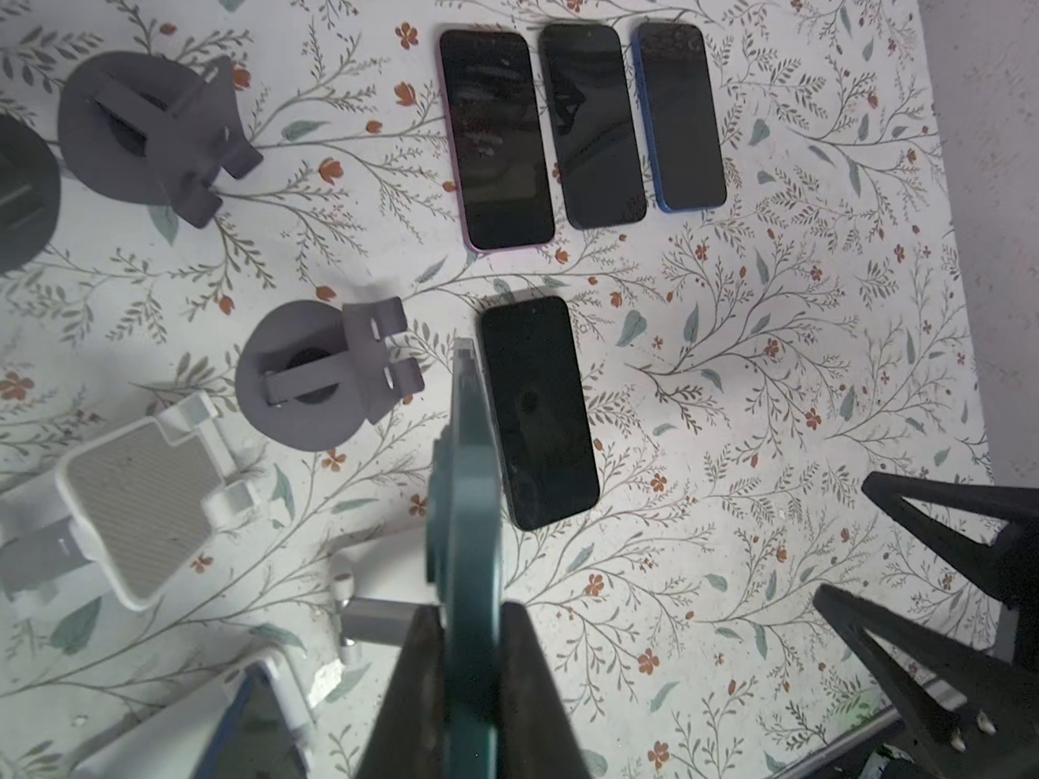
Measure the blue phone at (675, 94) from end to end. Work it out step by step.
Real size ~ 14.7 cm
Opposite edges: (665, 23), (692, 209)
Apparent size = sqrt((692 - 665)**2 + (209 - 23)**2) = 188 px
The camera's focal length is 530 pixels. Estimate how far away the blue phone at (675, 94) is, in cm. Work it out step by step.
Depth = focal length * real size / apparent size = 530 * 14.7 / 188 = 41.4 cm
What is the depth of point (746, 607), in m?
0.434
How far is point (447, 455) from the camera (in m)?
0.089
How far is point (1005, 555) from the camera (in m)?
0.258
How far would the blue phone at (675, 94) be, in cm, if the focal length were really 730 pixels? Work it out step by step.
Depth = focal length * real size / apparent size = 730 * 14.7 / 188 = 57.1 cm
